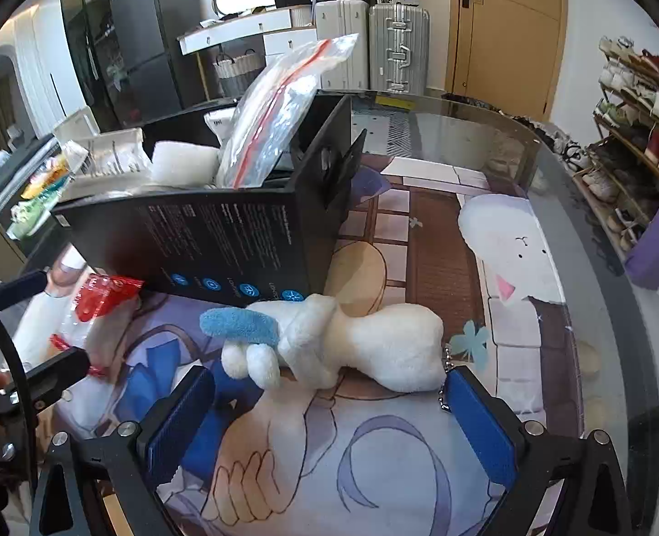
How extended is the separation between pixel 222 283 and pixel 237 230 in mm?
42

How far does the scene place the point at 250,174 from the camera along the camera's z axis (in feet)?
0.271

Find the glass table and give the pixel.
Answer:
(614, 295)

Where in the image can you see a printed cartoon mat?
[385, 478]

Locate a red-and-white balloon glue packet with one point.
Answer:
[98,300]

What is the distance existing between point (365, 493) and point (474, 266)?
5.38 inches

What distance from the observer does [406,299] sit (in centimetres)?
14.2

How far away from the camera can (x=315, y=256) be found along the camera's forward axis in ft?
0.387

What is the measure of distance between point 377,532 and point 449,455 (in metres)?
0.044

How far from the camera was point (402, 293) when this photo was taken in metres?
0.145

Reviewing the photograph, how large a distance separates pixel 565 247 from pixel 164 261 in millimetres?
276

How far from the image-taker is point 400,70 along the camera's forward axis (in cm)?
131.8

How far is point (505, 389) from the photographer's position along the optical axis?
10.6cm

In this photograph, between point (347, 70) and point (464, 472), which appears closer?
point (464, 472)

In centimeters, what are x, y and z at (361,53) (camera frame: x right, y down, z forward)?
(18.4, -128.7, 130.8)

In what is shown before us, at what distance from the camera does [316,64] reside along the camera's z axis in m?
0.083

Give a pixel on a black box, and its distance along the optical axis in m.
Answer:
(226, 245), 0.107 m

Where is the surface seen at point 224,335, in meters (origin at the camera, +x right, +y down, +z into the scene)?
(-0.041, 0.026, 0.102)

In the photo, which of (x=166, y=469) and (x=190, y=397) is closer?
(x=166, y=469)

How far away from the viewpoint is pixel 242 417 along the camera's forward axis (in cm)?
10.6

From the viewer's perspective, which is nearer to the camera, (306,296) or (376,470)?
(376,470)

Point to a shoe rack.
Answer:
[636, 126]
